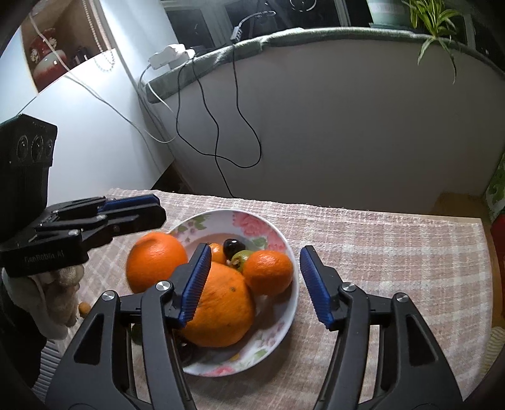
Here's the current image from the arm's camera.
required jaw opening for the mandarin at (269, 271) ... 39 mm
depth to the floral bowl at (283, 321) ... 127 mm
